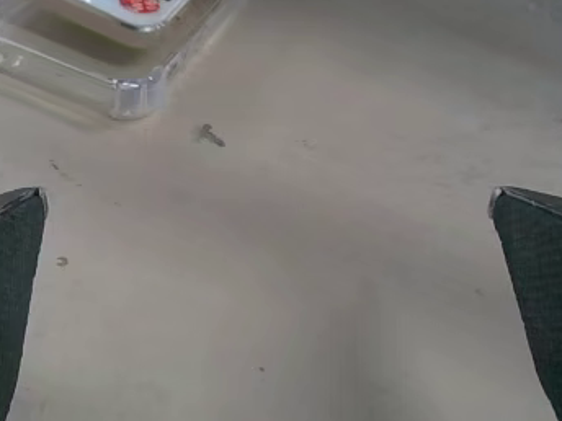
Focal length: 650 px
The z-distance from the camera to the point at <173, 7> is 16 centimeters.
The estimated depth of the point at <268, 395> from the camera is 11 centimeters.
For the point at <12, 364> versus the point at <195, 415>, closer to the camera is the point at <12, 364>.
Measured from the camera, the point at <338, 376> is 12 centimeters away.
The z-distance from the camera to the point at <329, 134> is 17 centimeters.
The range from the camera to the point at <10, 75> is 15 centimeters.
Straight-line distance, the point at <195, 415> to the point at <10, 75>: 10 centimeters.
